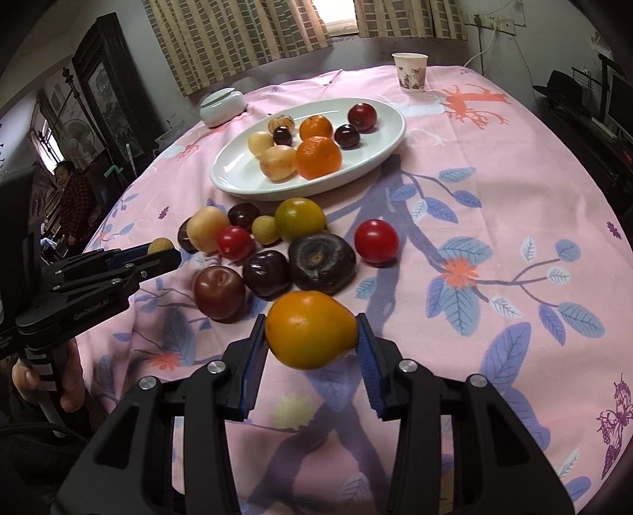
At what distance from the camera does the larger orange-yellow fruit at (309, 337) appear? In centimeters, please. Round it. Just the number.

9

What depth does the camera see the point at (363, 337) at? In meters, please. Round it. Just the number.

0.09

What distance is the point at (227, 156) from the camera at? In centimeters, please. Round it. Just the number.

32

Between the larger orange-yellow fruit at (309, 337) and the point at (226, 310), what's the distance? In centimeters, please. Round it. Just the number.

9

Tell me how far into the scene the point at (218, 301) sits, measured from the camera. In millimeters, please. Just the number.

156

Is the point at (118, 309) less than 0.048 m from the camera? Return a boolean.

False

